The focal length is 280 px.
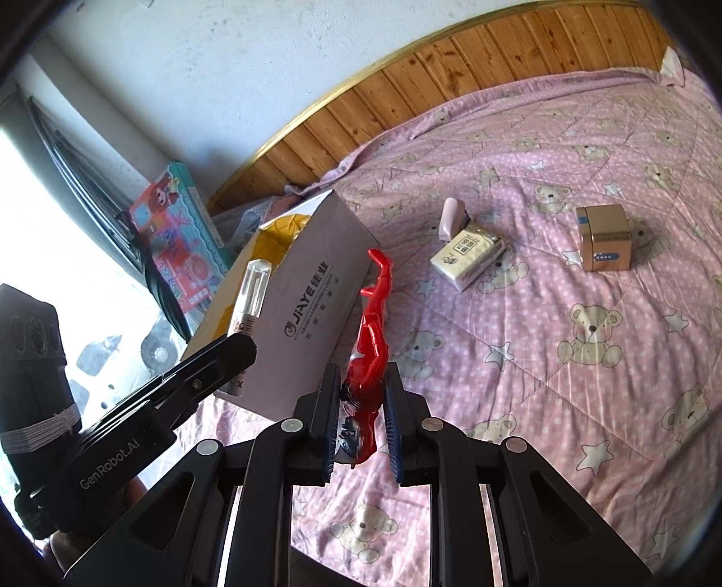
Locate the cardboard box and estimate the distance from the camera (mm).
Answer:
[316, 280], 345 mm

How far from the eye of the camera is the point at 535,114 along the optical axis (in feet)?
1.256

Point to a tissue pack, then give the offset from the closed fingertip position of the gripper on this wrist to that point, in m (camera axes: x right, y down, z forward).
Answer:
(467,257), offset (0.116, -0.081, 0.148)

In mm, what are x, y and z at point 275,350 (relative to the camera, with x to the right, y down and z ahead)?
(-91, 57, 300)

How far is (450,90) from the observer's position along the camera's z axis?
489 millimetres

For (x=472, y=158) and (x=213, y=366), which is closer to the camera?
(x=213, y=366)

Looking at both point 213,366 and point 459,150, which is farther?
point 459,150

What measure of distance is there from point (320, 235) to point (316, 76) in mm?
521

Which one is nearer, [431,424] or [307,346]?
[431,424]

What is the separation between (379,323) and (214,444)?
0.091m

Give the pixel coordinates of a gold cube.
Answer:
(602, 237)

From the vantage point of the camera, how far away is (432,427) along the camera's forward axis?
3.05 inches

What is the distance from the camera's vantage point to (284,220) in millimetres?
471

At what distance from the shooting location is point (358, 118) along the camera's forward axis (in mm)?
617

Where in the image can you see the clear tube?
(253, 289)

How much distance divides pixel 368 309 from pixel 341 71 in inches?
26.74

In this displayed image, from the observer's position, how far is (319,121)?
0.645 m

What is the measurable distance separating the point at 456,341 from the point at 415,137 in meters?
0.561

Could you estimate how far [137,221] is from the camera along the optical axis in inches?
30.69

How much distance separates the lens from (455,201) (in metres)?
0.317

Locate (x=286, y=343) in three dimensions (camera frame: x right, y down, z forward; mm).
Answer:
(-82, 51, 311)
